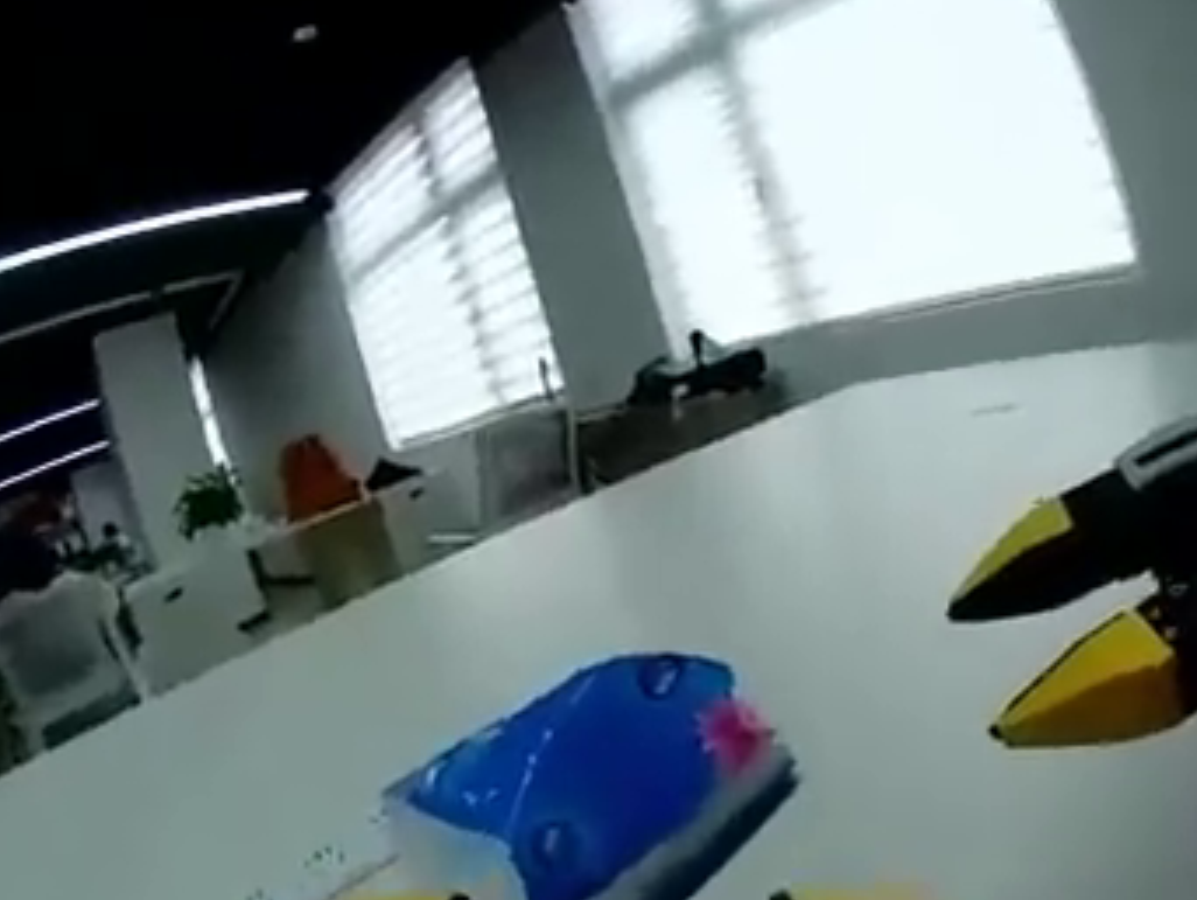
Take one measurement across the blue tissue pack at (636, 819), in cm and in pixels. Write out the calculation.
Actual size ≈ 9.0 cm
Opposite edges: (528, 705), (697, 883)
Size in the image = √((697 - 528)² + (883 - 705)²) = 245 px
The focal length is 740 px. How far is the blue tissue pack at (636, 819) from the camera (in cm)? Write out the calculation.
Depth = focal length · actual size / size in the image = 740 · 9.0 / 245 = 27.2 cm
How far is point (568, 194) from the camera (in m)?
2.93
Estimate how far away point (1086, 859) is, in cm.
19.4
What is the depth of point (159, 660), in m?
2.47
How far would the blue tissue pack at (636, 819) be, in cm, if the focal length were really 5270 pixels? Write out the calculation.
Depth = focal length · actual size / size in the image = 5270 · 9.0 / 245 = 193.6 cm
